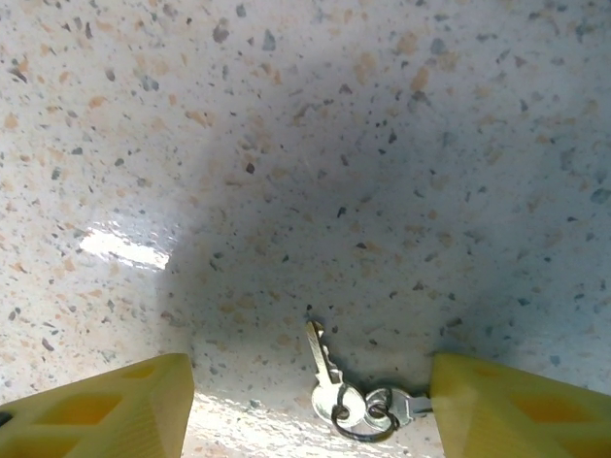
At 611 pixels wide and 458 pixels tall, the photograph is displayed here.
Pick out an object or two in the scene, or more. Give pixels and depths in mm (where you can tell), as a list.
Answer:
- small silvery key (322, 355): 94 mm
- dark ring (367, 417)

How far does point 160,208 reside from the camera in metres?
0.09

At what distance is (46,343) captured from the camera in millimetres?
102

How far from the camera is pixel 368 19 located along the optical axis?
7.3cm

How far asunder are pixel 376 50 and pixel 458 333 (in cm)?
6.6

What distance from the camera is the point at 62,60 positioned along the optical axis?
0.08 metres

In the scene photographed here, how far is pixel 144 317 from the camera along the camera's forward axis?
0.10 metres

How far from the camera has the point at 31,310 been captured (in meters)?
0.10

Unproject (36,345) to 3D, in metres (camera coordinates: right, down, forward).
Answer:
(-0.073, 0.032, 0.102)

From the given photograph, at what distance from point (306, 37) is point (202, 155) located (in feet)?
0.11

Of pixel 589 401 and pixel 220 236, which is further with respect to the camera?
pixel 220 236

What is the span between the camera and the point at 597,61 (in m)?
0.07

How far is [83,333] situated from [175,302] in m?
0.03

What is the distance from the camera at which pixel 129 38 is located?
0.255 feet

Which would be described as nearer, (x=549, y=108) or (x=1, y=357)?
(x=549, y=108)

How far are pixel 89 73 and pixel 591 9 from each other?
0.325 ft

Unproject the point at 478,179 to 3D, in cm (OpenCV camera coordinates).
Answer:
(3.6, -1.1, 8.0)
